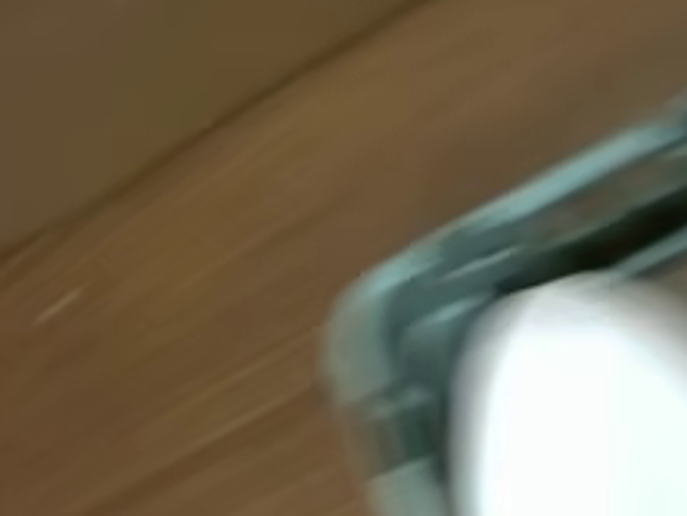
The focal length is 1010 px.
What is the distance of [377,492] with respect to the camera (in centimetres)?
45.9

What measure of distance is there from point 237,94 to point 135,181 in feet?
0.271

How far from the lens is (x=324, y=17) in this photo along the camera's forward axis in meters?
0.509

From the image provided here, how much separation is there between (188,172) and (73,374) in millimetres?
126

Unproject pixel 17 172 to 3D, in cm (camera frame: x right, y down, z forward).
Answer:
(-16.5, -4.4, 55.3)

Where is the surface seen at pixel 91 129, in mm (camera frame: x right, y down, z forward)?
(-124, -65, 538)

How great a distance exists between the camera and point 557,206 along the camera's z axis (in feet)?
1.121

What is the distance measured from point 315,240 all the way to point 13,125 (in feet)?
0.507

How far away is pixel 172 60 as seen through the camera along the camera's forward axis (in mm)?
508

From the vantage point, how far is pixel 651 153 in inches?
13.01

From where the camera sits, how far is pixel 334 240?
0.506 meters

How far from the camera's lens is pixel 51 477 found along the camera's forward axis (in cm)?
56.2

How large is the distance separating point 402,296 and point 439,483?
0.069 metres

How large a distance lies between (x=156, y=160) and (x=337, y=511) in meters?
0.224

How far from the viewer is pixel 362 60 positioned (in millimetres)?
524

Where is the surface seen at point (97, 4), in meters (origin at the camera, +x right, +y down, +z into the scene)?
(-0.104, -0.110, 0.463)

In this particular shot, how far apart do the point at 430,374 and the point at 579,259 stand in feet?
0.243

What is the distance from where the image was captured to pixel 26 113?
51.4 cm
